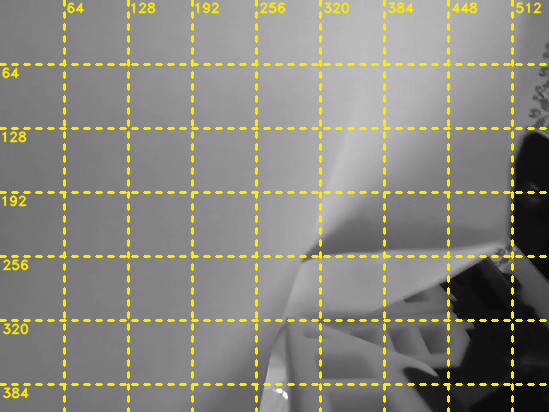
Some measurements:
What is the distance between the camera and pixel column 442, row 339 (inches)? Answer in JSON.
{"estimate_in": 3.7}
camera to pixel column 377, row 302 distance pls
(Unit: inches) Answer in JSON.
{"estimate_in": 4.4}
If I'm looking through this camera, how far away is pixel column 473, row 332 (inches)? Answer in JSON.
{"estimate_in": 3.7}
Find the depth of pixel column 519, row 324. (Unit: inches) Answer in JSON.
{"estimate_in": 3.8}
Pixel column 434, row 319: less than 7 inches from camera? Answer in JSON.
{"estimate": true}
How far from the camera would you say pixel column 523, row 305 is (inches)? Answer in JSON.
{"estimate_in": 4.0}
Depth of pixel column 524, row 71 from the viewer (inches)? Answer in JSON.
{"estimate_in": 20.3}
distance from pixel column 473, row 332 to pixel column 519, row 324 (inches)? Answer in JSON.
{"estimate_in": 0.6}
